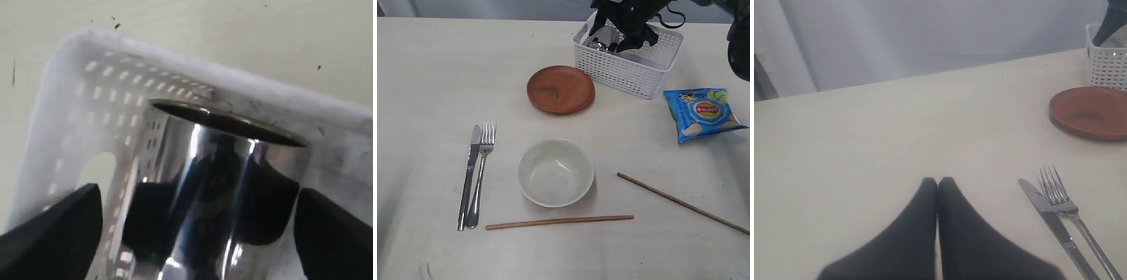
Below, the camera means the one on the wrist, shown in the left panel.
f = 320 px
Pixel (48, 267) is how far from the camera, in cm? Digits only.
6.6

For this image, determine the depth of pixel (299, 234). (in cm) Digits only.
8.5

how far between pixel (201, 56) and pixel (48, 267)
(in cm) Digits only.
12.4

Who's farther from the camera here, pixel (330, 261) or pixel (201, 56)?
pixel (201, 56)

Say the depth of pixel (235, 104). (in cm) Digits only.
15.6

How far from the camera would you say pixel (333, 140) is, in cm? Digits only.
13.6

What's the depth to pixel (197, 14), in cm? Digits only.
16.4

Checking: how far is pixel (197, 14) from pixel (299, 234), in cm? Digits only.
12.1

